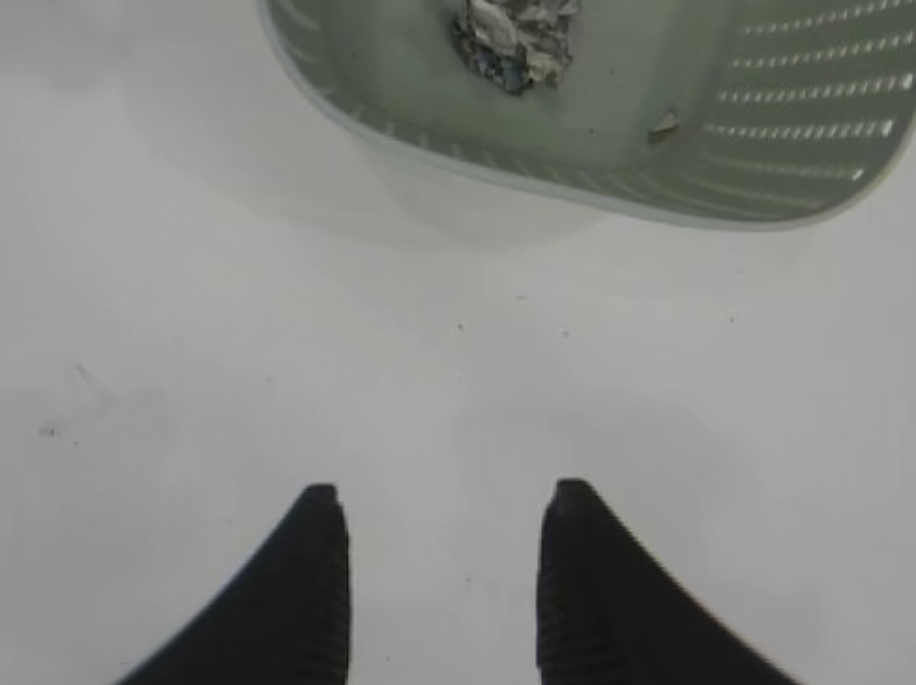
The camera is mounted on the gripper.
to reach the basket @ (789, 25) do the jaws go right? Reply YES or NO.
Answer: YES
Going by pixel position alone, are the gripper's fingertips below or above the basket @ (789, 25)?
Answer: below
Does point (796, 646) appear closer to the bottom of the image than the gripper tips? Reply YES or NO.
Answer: YES
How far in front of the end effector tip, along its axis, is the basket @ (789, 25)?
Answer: ~17.1 centimetres
